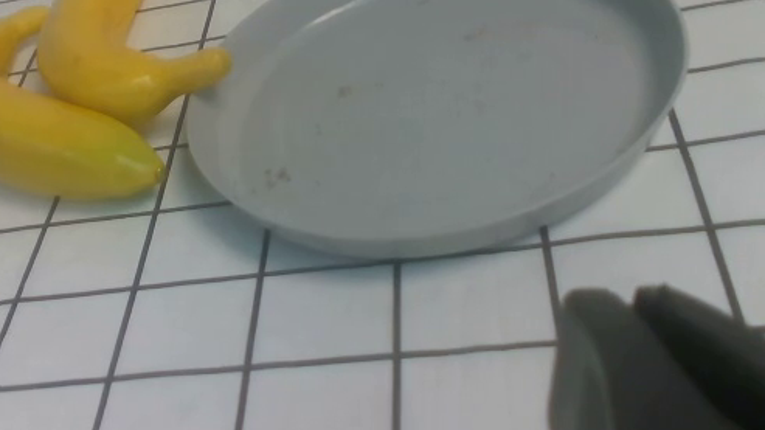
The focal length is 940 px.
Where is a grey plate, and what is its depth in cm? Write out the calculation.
Position in the image: (446, 98)
Opposite edges: (187, 139), (686, 53)
Apparent size = sqrt((686 - 187)**2 + (139 - 53)**2) = 506 px
Physical size ~ 18.6 cm
Distance from the camera = focal length * physical size / apparent size = 940 * 18.6 / 506 = 34.6 cm
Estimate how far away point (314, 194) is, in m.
0.356
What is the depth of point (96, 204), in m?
0.394
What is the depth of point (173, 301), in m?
0.338
